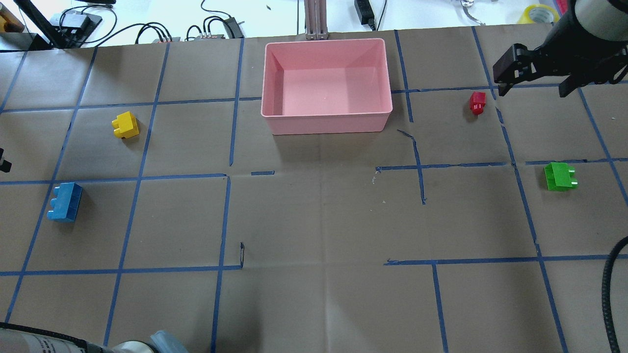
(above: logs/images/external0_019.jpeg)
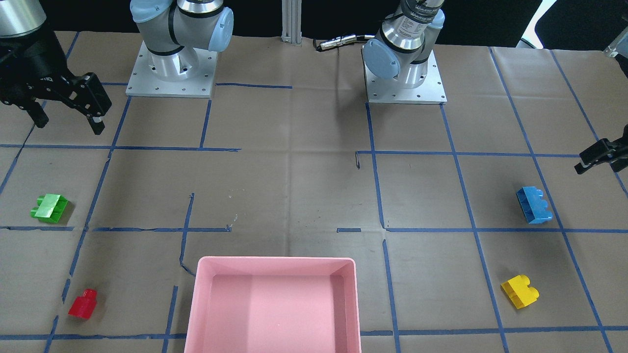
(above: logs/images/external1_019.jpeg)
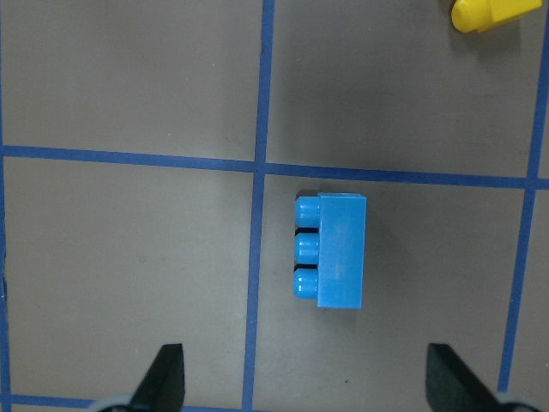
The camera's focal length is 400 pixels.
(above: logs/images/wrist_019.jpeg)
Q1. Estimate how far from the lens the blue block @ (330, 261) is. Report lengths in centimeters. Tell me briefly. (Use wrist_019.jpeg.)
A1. Roughly 33.1 cm.

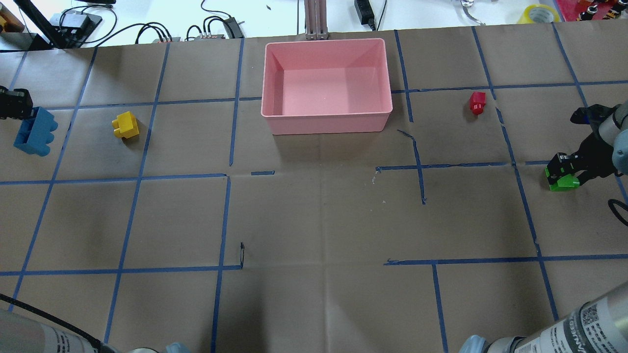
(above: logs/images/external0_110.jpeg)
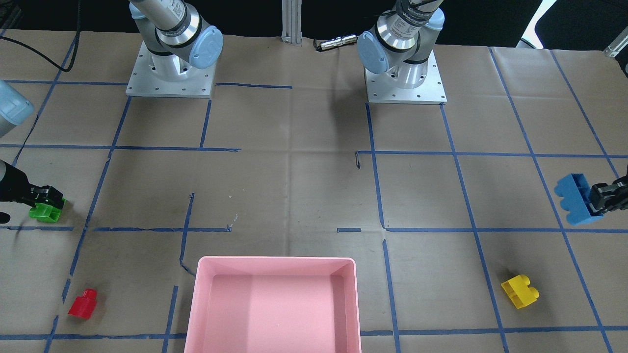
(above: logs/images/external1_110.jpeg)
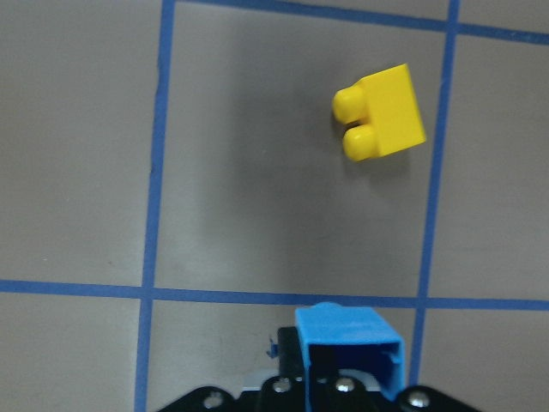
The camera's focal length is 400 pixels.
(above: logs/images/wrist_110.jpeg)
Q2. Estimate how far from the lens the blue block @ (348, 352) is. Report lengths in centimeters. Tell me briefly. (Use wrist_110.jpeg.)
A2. Close to 13.5 cm.

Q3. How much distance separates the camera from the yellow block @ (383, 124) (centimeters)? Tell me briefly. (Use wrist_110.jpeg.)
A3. Roughly 31.0 cm from the viewpoint.

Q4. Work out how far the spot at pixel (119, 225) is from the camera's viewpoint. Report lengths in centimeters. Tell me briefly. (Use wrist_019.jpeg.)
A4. Looks like 36.3 cm.

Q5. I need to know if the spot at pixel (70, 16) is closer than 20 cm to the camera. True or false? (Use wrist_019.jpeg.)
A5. False

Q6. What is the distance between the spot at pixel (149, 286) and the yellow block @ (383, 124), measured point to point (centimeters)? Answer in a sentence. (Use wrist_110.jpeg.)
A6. My estimate is 22.9 cm.

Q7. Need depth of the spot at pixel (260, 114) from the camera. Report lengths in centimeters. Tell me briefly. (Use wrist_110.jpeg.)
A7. 33.0 cm or so.

